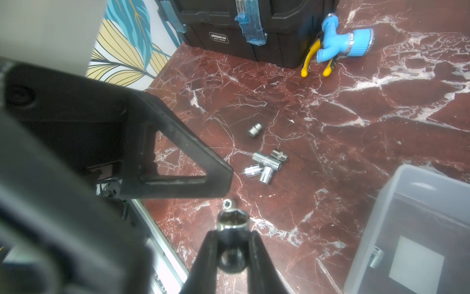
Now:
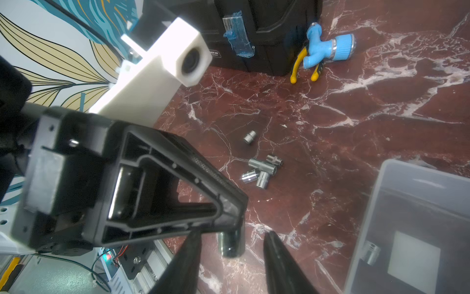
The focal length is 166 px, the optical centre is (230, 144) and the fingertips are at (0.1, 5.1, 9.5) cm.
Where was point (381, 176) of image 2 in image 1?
[395, 181]
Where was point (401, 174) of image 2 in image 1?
[414, 180]
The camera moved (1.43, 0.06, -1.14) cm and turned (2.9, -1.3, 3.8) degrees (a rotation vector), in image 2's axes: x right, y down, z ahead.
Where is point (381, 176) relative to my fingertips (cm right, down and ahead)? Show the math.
Match in image 1: (395, 181)
Lens distortion: small
With the camera's turn undone = (395, 181) rotated by (-2.9, 1.3, -3.8) degrees = (407, 179)
Parallax in x = 407 − 381 = 26 px
Pixels from centre = 407 − 230 = 177 px
Depth = (focal length × move right − pixels from centre × move ahead) / parallax = (166 × 1.43 − 177 × (-1.14)) / 26 = (237.38 − (-201.78)) / 26 = 439.16 / 26 = 16.9 cm
Right of the camera ≈ 15.4 cm
Down from the camera ≈ 3.0 cm
From the fingertips = (right, down, depth) − fingertips = (15.4, 3.0, 16.9) − (0.1, 5.1, 9.5) = (15.3, -2.1, 7.4) cm
Is that point where the fingertips would close? no
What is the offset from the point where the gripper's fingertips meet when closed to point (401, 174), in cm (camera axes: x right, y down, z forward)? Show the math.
Match in image 1: (414, 180)
Lens distortion: small
With the camera's turn undone = (414, 180) rotated by (-2.9, 1.3, -3.8) degrees = (427, 177)
Parallax in x = 427 − 401 = 26 px
Pixels from centre = 427 − 230 = 197 px
Depth = (focal length × move right − pixels from centre × move ahead) / parallax = (166 × 1.43 − 197 × (-1.14)) / 26 = (237.38 − (-224.58)) / 26 = 461.96 / 26 = 17.8 cm
Right of the camera ≈ 18.5 cm
Down from the camera ≈ 3.0 cm
From the fingertips = (right, down, depth) − fingertips = (18.5, 3.0, 17.8) − (0.1, 5.1, 9.5) = (18.4, -2.1, 8.3) cm
Is that point where the fingertips would close? no
